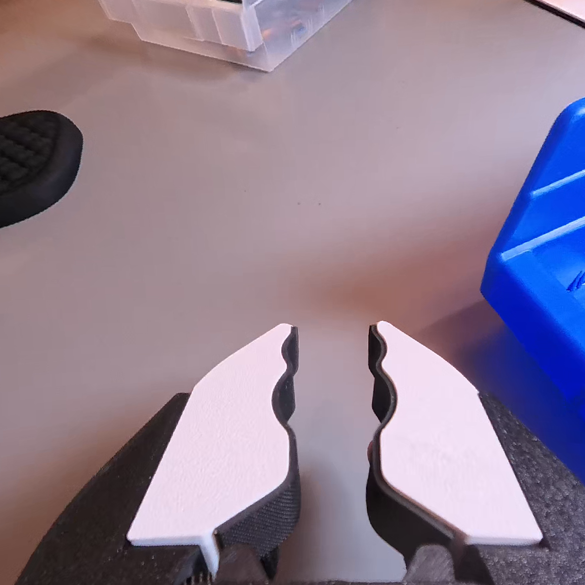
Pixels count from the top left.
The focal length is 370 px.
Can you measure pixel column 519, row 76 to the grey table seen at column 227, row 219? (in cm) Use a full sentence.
Measured point to point, pixel column 519, row 76 and the grey table seen at column 227, row 219 are 25.1 cm apart.
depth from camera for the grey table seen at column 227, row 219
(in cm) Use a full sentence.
The scene depth at the grey table seen at column 227, row 219 is 28.0 cm.
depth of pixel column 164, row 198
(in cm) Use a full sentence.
Relative to the camera, pixel column 164, row 198 sits at a depth of 31.0 cm.
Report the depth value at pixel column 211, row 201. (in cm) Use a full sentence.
Seen from the camera, pixel column 211, row 201 lies at a depth of 29.6 cm.
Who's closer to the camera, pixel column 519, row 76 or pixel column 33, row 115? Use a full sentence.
When pixel column 519, row 76 and pixel column 33, row 115 are compared by distance to the camera, the closer is pixel column 519, row 76.
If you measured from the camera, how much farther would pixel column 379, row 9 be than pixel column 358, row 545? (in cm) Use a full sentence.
Pixel column 379, row 9 is more remote from the camera than pixel column 358, row 545 by 27.1 cm.
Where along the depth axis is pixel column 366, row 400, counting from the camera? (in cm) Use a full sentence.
The estimated depth of pixel column 366, row 400 from the camera is 17.8 cm.
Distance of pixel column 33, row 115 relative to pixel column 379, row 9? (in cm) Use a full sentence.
Measured point to point, pixel column 379, row 9 and pixel column 33, row 115 are 33.5 cm apart.
